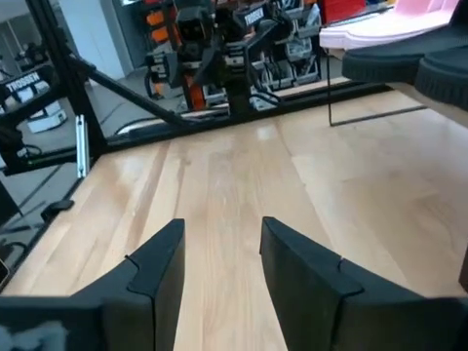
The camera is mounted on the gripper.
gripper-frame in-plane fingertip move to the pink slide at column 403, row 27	right by 238 mm, then up by 92 mm
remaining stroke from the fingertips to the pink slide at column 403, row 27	310 mm
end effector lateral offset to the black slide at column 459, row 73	right by 161 mm
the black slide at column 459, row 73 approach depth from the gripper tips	115 mm
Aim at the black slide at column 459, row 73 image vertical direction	up
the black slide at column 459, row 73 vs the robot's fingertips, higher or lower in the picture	higher
